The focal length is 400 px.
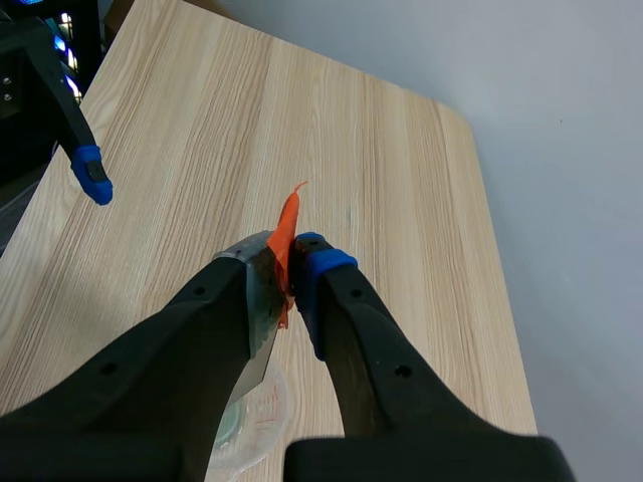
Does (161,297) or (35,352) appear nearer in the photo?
(35,352)

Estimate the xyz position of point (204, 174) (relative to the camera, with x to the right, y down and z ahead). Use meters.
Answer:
(-0.147, -0.077, 0.470)

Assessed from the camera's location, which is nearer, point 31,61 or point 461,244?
point 31,61

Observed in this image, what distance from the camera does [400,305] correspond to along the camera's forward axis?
1.619 feet

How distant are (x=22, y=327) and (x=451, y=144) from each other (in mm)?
653

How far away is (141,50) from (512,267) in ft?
2.71

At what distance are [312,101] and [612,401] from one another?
39.06 inches

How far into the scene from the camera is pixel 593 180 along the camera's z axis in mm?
687

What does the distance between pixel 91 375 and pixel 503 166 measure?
2.689 ft

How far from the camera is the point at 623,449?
1.00 metres

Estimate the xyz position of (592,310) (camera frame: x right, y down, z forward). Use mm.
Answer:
(567, 155, 831)

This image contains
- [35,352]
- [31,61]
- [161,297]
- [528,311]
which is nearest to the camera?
[31,61]

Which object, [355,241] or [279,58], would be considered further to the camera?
[279,58]

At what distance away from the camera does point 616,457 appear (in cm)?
103.6

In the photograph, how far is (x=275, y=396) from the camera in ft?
1.23

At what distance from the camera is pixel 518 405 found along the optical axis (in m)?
0.49

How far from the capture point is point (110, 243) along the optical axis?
0.39 meters

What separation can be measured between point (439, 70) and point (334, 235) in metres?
0.43

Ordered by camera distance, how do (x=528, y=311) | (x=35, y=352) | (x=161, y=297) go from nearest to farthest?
(x=35, y=352) < (x=161, y=297) < (x=528, y=311)

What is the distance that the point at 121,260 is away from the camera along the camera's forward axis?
38.7 centimetres

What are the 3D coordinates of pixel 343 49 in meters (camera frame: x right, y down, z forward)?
(0.033, -0.396, 0.821)

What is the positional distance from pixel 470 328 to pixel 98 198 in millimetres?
460

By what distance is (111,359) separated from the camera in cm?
6.4
